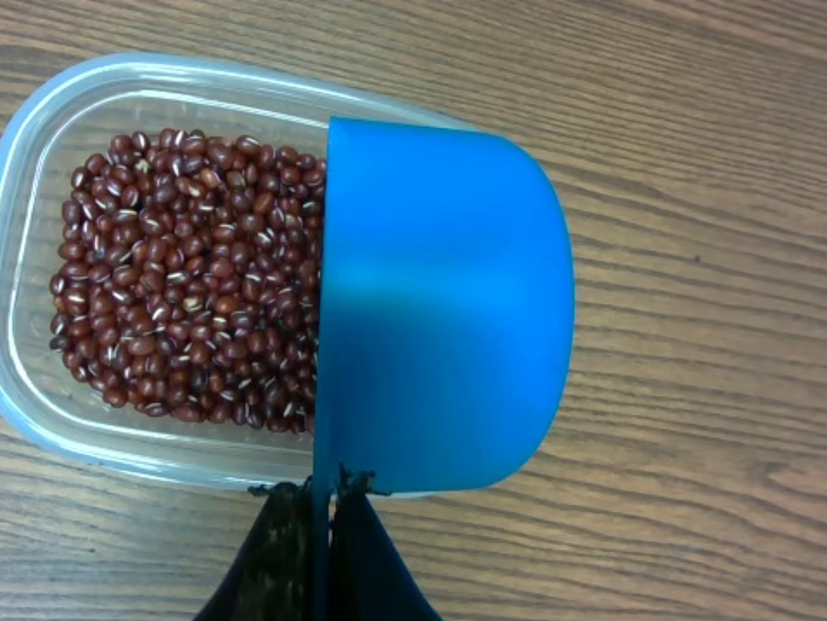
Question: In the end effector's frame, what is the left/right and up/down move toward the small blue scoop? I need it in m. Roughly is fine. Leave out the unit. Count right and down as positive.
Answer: [+0.02, -0.01]

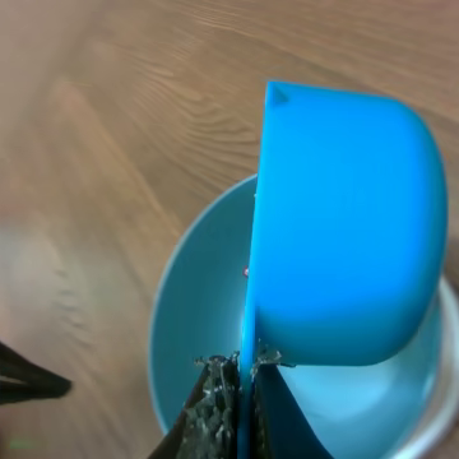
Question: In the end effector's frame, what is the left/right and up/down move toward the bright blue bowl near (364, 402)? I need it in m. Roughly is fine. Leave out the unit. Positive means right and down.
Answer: [+0.06, +0.11]

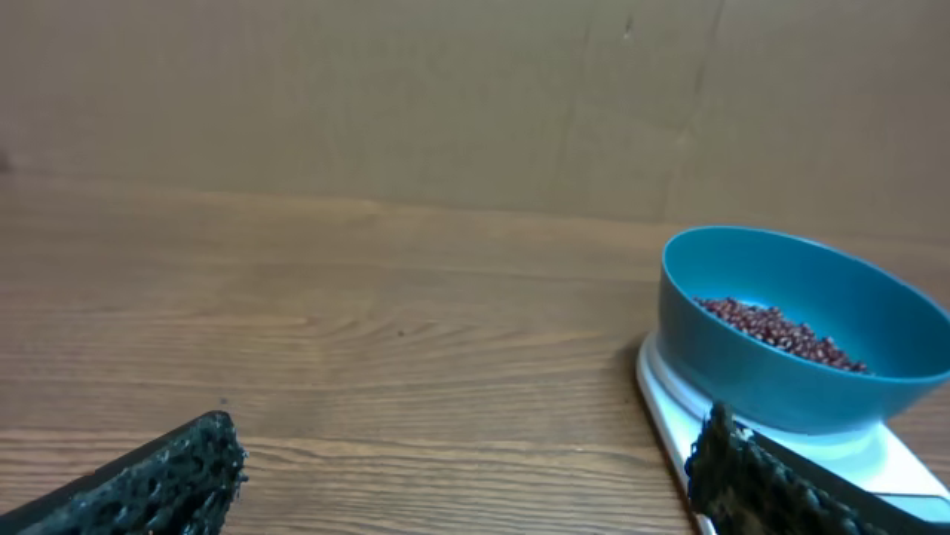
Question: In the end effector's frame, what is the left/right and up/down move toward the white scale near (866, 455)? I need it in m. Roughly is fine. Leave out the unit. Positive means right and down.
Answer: [+0.24, +0.16]

